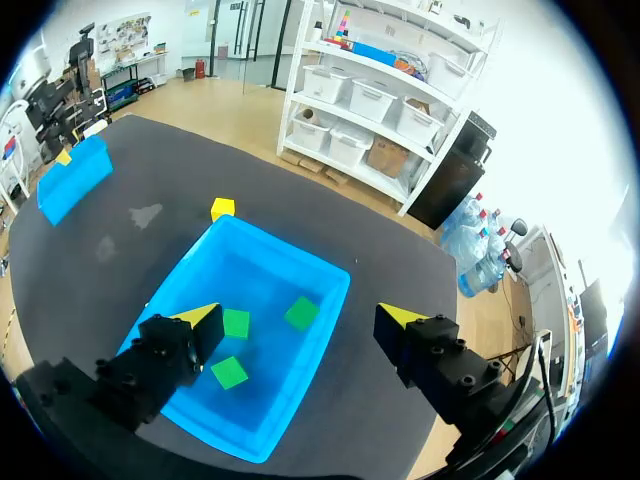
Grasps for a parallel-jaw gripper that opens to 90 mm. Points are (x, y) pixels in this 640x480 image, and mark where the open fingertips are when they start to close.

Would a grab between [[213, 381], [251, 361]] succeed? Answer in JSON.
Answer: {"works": true}

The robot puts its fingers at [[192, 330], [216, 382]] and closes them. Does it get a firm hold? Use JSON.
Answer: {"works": false, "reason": "finger_hits_object"}

